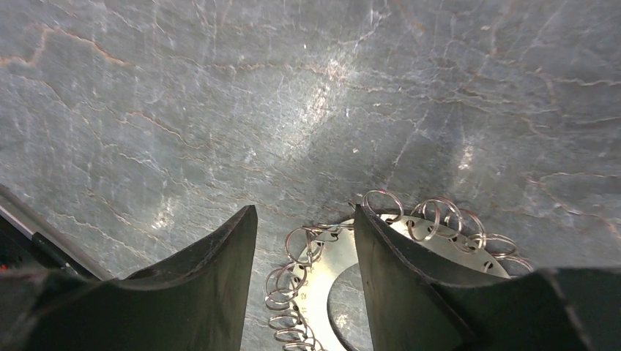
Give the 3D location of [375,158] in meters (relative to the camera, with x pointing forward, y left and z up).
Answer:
(0.174, -0.036, 0.010)

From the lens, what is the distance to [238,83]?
19.0cm

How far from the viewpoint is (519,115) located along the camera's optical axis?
0.145 m

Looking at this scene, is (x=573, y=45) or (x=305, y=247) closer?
(x=573, y=45)

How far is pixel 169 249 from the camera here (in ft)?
0.812

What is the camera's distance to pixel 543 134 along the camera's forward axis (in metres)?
0.144

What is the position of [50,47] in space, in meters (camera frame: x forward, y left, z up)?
(0.236, 0.195, 0.097)

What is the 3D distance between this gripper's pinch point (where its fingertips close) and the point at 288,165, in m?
0.051

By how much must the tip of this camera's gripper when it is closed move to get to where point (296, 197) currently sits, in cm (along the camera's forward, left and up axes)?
(4.7, 0.6, 0.5)

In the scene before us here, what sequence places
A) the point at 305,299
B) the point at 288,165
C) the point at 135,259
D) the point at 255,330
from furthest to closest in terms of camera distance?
1. the point at 135,259
2. the point at 255,330
3. the point at 305,299
4. the point at 288,165

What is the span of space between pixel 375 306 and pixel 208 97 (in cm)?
15.9

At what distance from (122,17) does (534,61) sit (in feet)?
0.786

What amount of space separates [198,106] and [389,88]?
0.121 metres

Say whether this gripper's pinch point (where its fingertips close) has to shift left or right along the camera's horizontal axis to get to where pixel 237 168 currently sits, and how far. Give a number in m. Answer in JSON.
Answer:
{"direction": "left", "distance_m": 0.045}

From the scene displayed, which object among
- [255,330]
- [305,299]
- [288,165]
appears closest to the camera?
[288,165]

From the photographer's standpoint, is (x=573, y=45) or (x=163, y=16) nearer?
(x=573, y=45)

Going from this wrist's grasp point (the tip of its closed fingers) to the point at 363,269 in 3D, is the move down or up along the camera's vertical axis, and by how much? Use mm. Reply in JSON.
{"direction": "down", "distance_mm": 20}

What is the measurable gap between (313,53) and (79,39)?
17.9 centimetres

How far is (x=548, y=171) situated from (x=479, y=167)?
3.0 centimetres

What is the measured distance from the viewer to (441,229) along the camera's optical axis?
0.561ft

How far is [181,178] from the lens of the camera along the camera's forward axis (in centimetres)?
22.4

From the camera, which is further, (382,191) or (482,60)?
(382,191)

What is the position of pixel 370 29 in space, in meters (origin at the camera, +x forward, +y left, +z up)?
(0.157, -0.031, 0.074)

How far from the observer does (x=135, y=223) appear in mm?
254

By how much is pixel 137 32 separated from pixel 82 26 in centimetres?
5.1

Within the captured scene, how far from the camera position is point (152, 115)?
219 millimetres

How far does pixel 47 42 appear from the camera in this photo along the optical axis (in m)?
0.236
